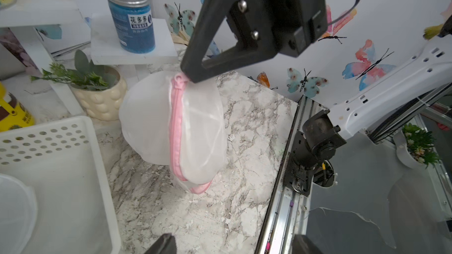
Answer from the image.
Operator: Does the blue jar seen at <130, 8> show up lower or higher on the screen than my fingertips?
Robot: In the photo, the blue jar seen at <130, 8> appears higher than the fingertips.
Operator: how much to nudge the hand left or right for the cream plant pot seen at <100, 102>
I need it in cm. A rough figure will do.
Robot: Estimate: 28 centimeters left.
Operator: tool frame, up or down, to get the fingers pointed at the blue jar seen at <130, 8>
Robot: The gripper should go up.
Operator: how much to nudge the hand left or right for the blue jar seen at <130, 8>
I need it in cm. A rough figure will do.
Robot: Estimate: 16 centimeters left.
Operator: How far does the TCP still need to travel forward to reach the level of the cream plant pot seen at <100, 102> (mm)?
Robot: Something like 288 millimeters.
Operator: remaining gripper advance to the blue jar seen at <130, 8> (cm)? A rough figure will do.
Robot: 27 centimeters forward.
